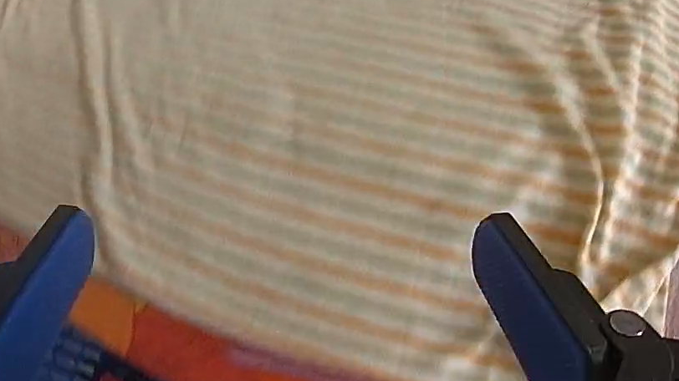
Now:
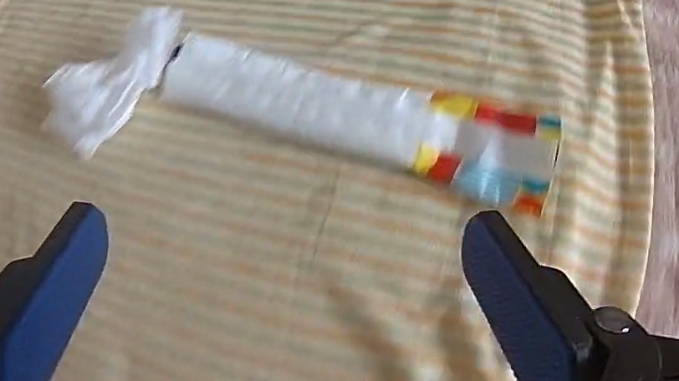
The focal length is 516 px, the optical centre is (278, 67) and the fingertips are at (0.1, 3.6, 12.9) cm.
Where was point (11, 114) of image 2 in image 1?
out of view
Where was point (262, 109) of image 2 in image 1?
out of view
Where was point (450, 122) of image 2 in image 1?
out of view
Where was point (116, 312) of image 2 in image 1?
[281, 53]
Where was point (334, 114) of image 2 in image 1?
out of view
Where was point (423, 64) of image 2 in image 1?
out of view
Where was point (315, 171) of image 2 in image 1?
out of view
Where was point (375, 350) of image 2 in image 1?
[521, 71]
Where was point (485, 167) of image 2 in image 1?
out of view
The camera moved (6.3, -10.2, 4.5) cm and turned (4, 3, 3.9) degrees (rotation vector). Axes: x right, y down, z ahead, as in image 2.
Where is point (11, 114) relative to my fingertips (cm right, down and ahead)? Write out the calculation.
Match in image 1: out of view, so can't triangulate
Estimated depth ≈ 30.3 cm
Right of the camera ≈ -17.4 cm
Down from the camera ≈ 3.1 cm
From the fingertips = (right, down, depth) - fingertips = (-17.4, 3.1, 30.3) - (0.1, 3.6, 12.9) = (-17.5, -0.5, 17.4) cm
Between the fingers? no
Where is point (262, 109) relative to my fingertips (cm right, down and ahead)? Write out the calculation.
Match in image 1: out of view, so can't triangulate
Estimated depth ≈ 25.2 cm
Right of the camera = (x - centre x) × depth / focal length = (262 - 278) × 25.2 / 516 = -0.8 cm
Down from the camera = (y - centre y) × depth / focal length = (109 - 67) × 25.2 / 516 = 2.1 cm
From the fingertips = (right, down, depth) - fingertips = (-0.8, 2.1, 25.2) - (0.1, 3.6, 12.9) = (-0.9, -1.5, 12.3) cm
Between the fingers? no
